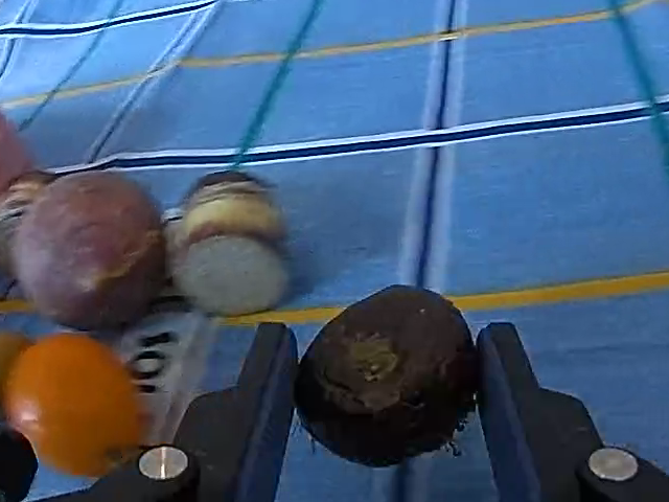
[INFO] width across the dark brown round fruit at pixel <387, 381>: 3.5 cm.
